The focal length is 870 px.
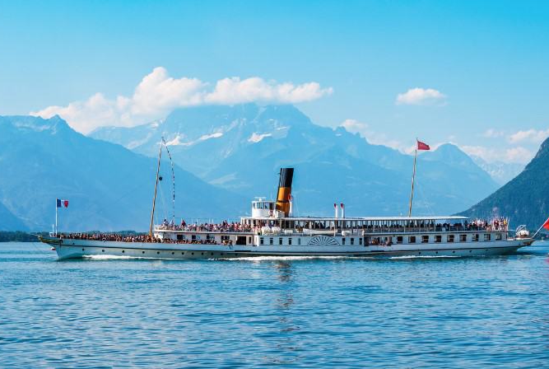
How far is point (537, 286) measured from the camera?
73504 millimetres

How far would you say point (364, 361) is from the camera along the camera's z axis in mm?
33511

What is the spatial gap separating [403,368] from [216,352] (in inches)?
342

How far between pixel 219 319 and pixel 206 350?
11.5 meters

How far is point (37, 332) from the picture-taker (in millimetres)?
44086

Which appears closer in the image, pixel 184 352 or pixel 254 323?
pixel 184 352

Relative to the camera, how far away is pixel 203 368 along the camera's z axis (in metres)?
32.7

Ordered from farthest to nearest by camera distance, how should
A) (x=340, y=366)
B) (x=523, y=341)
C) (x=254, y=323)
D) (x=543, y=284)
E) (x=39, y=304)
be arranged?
(x=543, y=284), (x=39, y=304), (x=254, y=323), (x=523, y=341), (x=340, y=366)

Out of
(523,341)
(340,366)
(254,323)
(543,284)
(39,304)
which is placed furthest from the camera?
(543,284)

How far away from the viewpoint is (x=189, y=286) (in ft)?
244

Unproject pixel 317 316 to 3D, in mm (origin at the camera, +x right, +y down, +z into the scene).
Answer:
(2451, 7576, 49738)

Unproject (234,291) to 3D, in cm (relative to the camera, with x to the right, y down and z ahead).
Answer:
(-312, 843, 6883)

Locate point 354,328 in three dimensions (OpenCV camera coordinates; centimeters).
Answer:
(404, 728, 4386)

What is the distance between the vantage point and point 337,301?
58699 millimetres

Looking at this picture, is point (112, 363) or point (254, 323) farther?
point (254, 323)

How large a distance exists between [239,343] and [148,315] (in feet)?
42.8

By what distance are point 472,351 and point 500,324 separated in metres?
10.3

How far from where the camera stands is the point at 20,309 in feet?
186

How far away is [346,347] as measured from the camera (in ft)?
123

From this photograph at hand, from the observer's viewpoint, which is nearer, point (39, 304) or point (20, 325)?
point (20, 325)

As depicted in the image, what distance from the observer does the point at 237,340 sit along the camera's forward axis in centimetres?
4043

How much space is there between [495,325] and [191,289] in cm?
3163

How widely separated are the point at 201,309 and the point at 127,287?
66.7 feet
